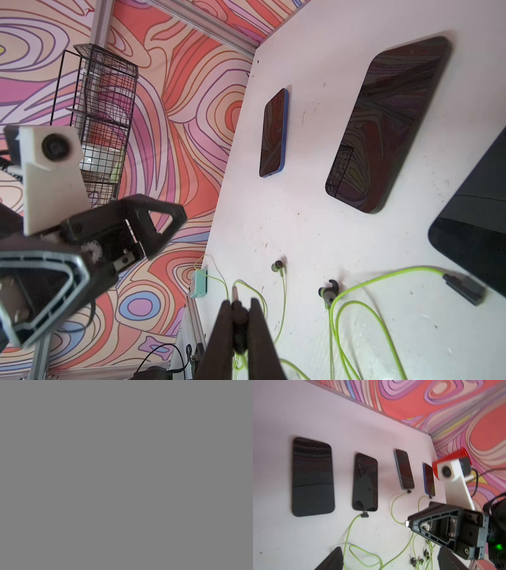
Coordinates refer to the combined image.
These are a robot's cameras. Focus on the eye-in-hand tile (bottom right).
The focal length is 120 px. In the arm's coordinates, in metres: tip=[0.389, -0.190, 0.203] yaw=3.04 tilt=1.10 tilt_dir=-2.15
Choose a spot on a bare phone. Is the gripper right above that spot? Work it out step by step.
Bare phone: at (313, 476)
Going straight down, the gripper lands at: (321, 549)
Gap right in the image: about -0.045 m
Gap up in the image: about 0.122 m
Image right, in the arm's axes = (cos(yaw), sin(yaw)) = (cos(3.04), sin(3.04)) = (-0.995, 0.101)
Image up, in the arm's axes = (-sin(yaw), cos(yaw)) = (-0.101, -0.995)
Move = gap right * image right + gap up * image up = -0.045 * (-0.995, 0.101) + 0.122 * (-0.101, -0.995) = (0.032, -0.126) m
Target = tip + move = (0.389, -0.190) + (0.032, -0.126) = (0.421, -0.316) m
Length of the move = sqrt(0.032^2 + (-0.126)^2) = 0.130 m
Lined up (within 0.02 m)? 0.130 >= 0.02, so no
